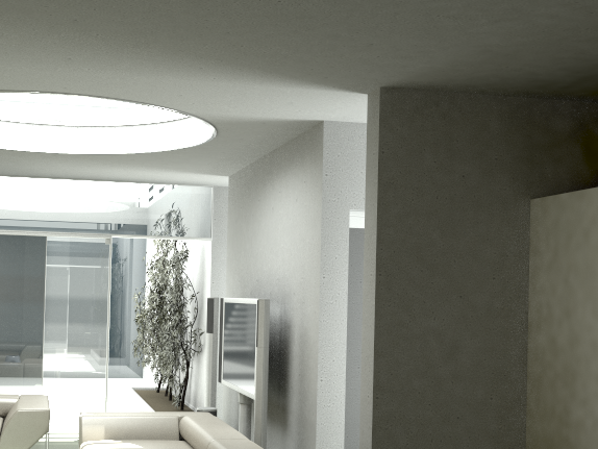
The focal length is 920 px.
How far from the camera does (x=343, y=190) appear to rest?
6.41 meters

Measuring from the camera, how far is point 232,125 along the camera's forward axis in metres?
6.63

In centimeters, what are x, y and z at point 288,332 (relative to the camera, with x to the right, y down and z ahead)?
(-8, 82, 702)

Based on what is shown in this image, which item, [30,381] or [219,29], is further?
[30,381]

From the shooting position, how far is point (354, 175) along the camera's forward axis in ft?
21.1

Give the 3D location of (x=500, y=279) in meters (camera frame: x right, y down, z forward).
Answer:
(1.17, 0.33, 5.53)

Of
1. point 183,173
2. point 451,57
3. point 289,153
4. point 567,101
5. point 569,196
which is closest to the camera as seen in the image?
point 451,57

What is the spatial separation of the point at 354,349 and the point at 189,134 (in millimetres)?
2287

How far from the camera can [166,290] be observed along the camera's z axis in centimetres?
1167

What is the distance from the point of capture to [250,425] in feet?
24.8

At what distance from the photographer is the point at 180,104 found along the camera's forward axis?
19.4 feet

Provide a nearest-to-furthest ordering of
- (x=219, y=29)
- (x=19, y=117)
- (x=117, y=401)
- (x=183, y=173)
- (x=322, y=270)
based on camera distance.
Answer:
(x=219, y=29)
(x=322, y=270)
(x=19, y=117)
(x=183, y=173)
(x=117, y=401)

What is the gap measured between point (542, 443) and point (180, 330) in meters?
5.70

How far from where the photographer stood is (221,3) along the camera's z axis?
154 inches

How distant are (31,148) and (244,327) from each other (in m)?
2.43

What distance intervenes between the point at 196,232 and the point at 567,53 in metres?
6.03

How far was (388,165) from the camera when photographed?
17.7 ft

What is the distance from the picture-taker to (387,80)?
5.25 m

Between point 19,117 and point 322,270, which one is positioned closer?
point 322,270

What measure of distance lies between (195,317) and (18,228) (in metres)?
2.29

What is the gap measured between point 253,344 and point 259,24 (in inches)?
136

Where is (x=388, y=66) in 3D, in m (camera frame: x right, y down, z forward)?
(0.46, -0.82, 4.93)

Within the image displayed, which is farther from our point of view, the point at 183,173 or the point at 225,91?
the point at 183,173
